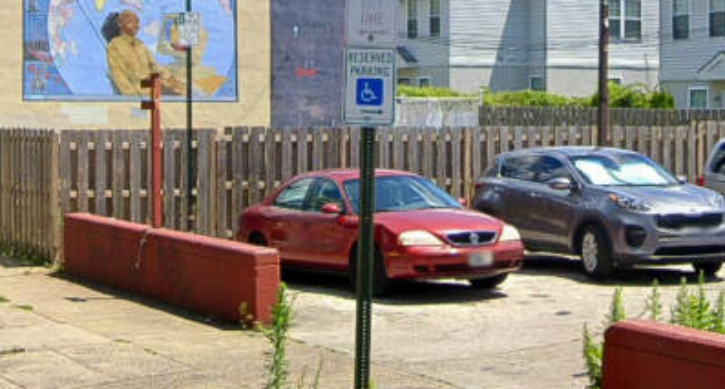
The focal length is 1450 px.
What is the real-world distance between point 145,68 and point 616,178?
17.5 metres

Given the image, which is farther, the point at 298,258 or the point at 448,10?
the point at 448,10

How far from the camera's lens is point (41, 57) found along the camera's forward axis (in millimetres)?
32305

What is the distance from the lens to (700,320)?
31.0 feet

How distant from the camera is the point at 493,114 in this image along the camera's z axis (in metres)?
40.6

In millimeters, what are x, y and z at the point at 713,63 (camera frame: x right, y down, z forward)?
(10778, -4045, 44074)

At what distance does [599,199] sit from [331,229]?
132 inches

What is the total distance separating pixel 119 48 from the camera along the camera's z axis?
33.1 m

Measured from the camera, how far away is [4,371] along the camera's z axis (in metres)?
12.5

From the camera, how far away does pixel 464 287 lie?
675 inches

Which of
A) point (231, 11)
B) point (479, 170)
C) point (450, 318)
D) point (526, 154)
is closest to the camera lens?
point (450, 318)

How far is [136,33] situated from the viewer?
33.3 metres

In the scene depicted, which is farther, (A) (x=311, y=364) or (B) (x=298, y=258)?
(B) (x=298, y=258)

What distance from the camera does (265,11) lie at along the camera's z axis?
3469 cm

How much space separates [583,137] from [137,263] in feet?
33.1

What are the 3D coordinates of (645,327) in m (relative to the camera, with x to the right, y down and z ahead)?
(1.78, 0.84, 9.07)

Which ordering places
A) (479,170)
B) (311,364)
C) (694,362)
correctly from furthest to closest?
(479,170)
(311,364)
(694,362)

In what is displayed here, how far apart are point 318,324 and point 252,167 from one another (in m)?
7.39

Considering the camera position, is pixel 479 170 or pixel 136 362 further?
pixel 479 170

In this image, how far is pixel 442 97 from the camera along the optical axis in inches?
1834

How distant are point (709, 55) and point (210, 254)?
108 feet

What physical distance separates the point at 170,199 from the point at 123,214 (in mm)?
732

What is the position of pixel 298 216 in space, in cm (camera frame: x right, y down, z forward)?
(-75, 26, 1722)
